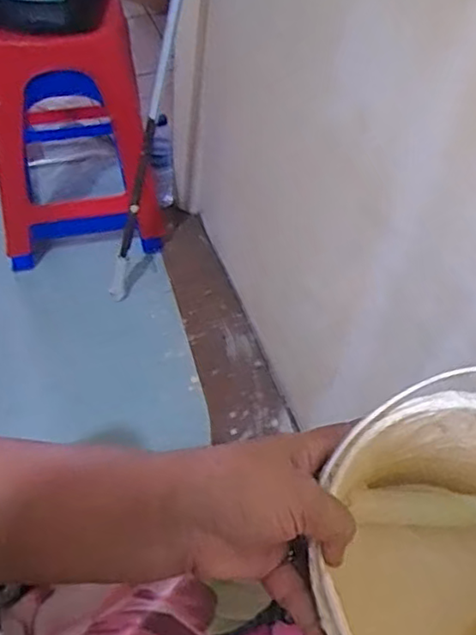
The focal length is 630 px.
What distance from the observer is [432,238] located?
0.699 meters

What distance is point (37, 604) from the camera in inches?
21.10

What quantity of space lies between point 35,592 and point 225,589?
0.158 meters

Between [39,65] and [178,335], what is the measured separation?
563mm

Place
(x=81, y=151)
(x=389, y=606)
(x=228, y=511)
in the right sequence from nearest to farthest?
(x=228, y=511)
(x=389, y=606)
(x=81, y=151)

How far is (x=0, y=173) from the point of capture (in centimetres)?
137.5

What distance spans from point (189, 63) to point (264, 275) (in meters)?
0.485

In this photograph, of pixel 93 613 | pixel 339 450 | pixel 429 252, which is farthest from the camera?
pixel 429 252

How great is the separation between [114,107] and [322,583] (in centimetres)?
119.6

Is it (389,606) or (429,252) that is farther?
(429,252)

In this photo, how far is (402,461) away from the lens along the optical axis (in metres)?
0.450

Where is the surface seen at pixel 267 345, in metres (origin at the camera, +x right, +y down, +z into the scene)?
(0.057, 0.054, 1.240)

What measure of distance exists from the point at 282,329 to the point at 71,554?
2.896ft

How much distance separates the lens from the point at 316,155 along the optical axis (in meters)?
1.080

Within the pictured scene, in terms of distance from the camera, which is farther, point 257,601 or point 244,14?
point 244,14

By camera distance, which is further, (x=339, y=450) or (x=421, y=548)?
(x=421, y=548)

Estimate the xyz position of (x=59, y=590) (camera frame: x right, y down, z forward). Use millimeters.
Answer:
(-149, 228, 542)

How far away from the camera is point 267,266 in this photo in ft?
4.142

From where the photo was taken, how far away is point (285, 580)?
337 millimetres

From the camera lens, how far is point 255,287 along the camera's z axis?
1297 mm

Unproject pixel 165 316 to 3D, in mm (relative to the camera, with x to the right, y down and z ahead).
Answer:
(-149, -3, 1307)

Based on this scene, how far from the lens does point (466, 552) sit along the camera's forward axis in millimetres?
466

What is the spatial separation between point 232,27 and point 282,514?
110.2cm
